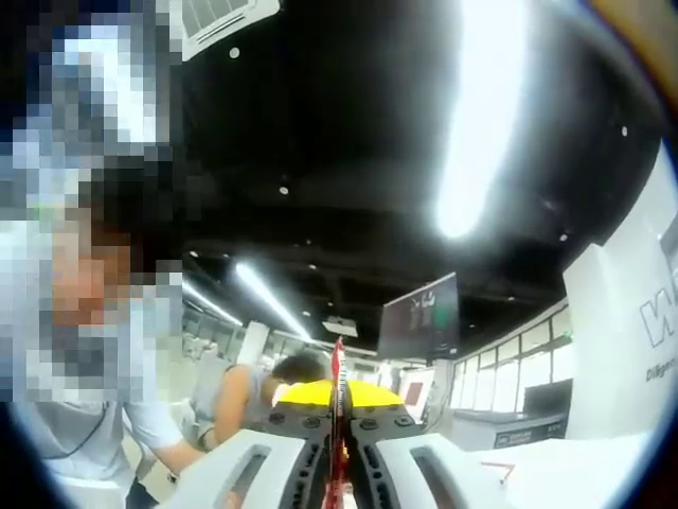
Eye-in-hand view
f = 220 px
Please estimate how far the surface at x=405, y=299 lies from the surface at x=395, y=243.
Answer:
1.46 m
Tell me how far into the scene the surface at x=529, y=314 sits, measured from the camera.
Answer:
2.98 m
For this image, is the camera closer to the surface at x=280, y=164 or not, when compared with the surface at x=405, y=299? Reply YES or NO.
Answer:
NO
Range to the surface at x=307, y=233?
Answer:
2.76 m
Is the surface at x=395, y=243 farther from the camera than the surface at x=259, y=102, or is it the other way around?
Answer:
the surface at x=395, y=243
What depth does the camera see the surface at x=418, y=211 at?
Answer:
2.06 m
what is distance between the surface at x=307, y=233 and the surface at x=280, y=164
Answer:
0.99 m
